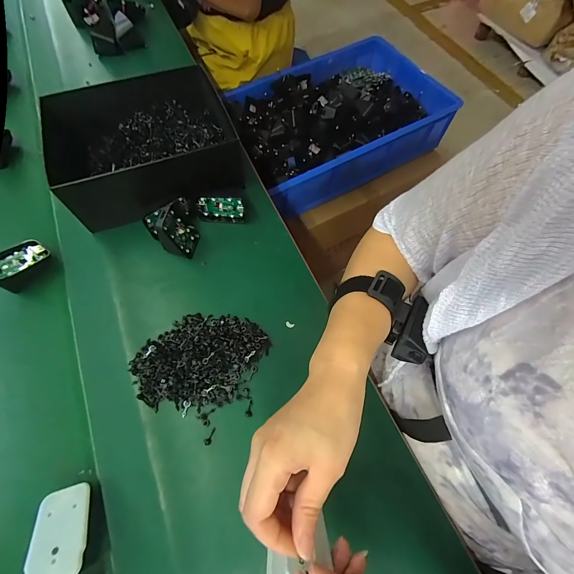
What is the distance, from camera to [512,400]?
0.177 metres

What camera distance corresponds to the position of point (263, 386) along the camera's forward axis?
0.338 metres

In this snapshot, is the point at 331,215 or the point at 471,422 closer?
the point at 471,422

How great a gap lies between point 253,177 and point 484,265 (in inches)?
13.94

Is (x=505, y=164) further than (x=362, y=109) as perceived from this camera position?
No

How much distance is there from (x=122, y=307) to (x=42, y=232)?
0.245 metres

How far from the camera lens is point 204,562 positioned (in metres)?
0.271

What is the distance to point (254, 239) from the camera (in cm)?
42.1

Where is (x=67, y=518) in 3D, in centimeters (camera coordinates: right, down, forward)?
(-19.2, 20.2, 26.0)

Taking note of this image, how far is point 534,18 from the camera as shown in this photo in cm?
136.2

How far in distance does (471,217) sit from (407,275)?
3.98 inches

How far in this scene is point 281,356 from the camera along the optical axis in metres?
0.354

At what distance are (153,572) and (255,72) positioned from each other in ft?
3.340

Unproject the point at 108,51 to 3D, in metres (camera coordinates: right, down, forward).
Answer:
(-0.341, -0.449, 0.566)

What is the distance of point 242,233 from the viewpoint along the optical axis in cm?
42.4

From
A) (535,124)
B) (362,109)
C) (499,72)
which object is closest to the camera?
(535,124)

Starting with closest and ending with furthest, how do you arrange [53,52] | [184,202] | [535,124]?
[535,124] < [184,202] < [53,52]

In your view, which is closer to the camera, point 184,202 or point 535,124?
point 535,124

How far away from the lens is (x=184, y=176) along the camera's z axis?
0.418 meters

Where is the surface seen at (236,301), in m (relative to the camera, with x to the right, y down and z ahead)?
(-0.064, 0.019, 0.382)

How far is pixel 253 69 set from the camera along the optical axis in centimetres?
81.5

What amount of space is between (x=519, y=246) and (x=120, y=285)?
0.409 metres

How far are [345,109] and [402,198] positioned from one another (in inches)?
23.44
